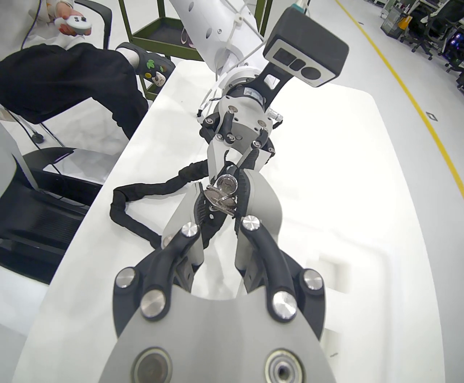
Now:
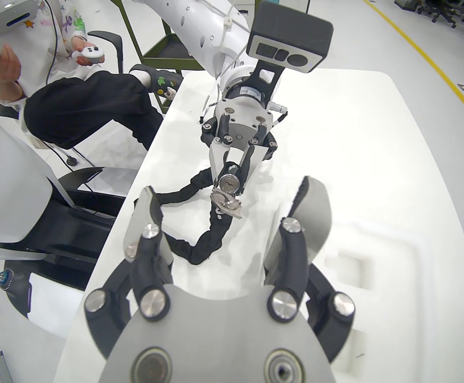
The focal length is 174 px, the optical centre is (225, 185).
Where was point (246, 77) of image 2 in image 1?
[251, 79]
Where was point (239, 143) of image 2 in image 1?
[237, 143]
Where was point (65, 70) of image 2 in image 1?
[44, 36]
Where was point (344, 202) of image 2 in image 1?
[325, 209]
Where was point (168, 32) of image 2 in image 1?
[162, 15]
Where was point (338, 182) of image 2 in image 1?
[321, 190]
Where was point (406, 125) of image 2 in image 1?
[384, 144]
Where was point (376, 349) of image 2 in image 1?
[348, 349]
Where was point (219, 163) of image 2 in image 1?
[219, 161]
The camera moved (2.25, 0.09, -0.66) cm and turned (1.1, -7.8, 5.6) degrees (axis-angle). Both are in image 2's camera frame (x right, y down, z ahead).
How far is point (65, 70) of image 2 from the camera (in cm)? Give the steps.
Same point in image 1: (44, 36)
Lens distortion: too large to triangulate
Depth ≈ 57.9 cm
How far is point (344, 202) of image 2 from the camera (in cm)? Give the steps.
Same point in image 1: (325, 209)
Lens distortion: too large to triangulate
Depth ≈ 28.8 cm
